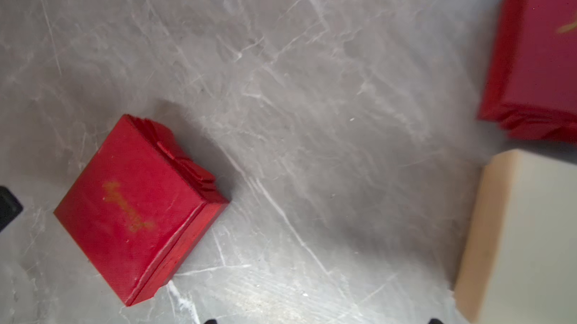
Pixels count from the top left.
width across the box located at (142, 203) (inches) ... 3.5
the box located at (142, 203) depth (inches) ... 6.2
